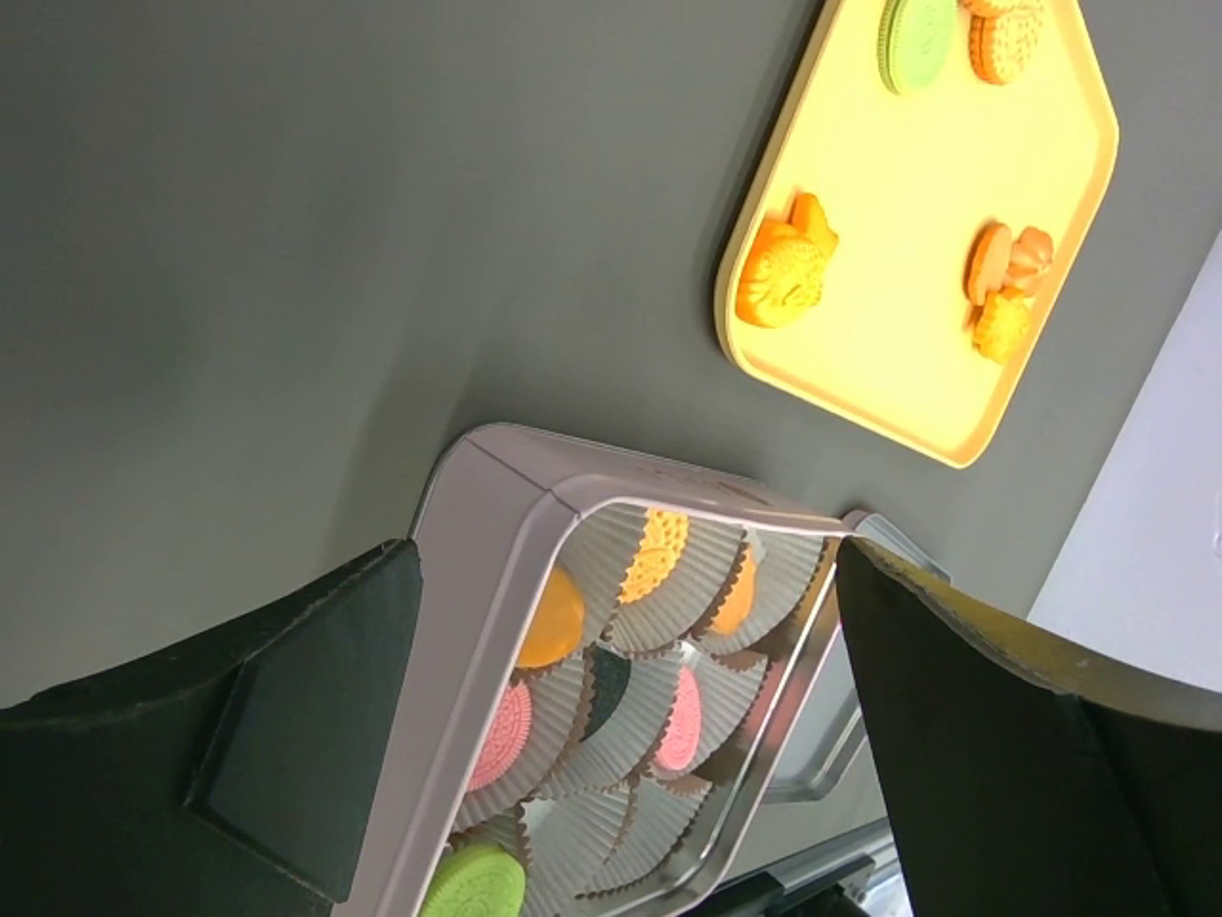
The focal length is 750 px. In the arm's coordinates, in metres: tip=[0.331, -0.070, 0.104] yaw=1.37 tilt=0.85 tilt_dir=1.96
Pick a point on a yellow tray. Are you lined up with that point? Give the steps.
Yellow tray: at (913, 170)
Going straight down, the gripper lands at: (409, 429)
Error right in the picture: about 0.248 m
Error up in the picture: about 0.057 m
Picture right, in the arm's axes = (cos(yaw), sin(yaw)) = (cos(1.37), sin(1.37)) = (0.199, 0.980)
Picture up, in the arm's axes = (-sin(yaw), cos(yaw)) = (-0.980, 0.199)
Move = error right * picture right + error up * picture up = 0.248 * (0.199, 0.980) + 0.057 * (-0.980, 0.199) = (-0.007, 0.254) m
Target = tip + move = (0.331, -0.070) + (-0.007, 0.254) = (0.324, 0.184) m
Length of the move = sqrt((-0.007)^2 + 0.254^2) = 0.254 m
Lined up (within 0.02 m)? 0.254 >= 0.02, so no
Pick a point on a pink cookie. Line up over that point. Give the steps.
Pink cookie: at (680, 740)
Going straight down, the gripper lands at: (409, 429)
Error right in the picture: about 0.087 m
Error up in the picture: about -0.157 m
Picture right, in the arm's axes = (cos(yaw), sin(yaw)) = (cos(1.37), sin(1.37)) = (0.199, 0.980)
Picture up, in the arm's axes = (-sin(yaw), cos(yaw)) = (-0.980, 0.199)
Move = error right * picture right + error up * picture up = 0.087 * (0.199, 0.980) + (-0.157) * (-0.980, 0.199) = (0.171, 0.054) m
Target = tip + move = (0.331, -0.070) + (0.171, 0.054) = (0.502, -0.016) m
Length of the move = sqrt(0.171^2 + 0.054^2) = 0.179 m
Lined up already (within 0.02 m)? 0.179 >= 0.02, so no
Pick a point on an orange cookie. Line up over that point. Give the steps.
Orange cookie: at (990, 256)
Going straight down, the gripper lands at: (409, 429)
Error right in the picture: about 0.331 m
Error up in the picture: about 0.009 m
Picture right, in the arm's axes = (cos(yaw), sin(yaw)) = (cos(1.37), sin(1.37)) = (0.199, 0.980)
Picture up, in the arm's axes = (-sin(yaw), cos(yaw)) = (-0.980, 0.199)
Move = error right * picture right + error up * picture up = 0.331 * (0.199, 0.980) + 0.009 * (-0.980, 0.199) = (0.057, 0.326) m
Target = tip + move = (0.331, -0.070) + (0.057, 0.326) = (0.388, 0.256) m
Length of the move = sqrt(0.057^2 + 0.326^2) = 0.331 m
Lined up already (within 0.02 m)? 0.331 >= 0.02, so no
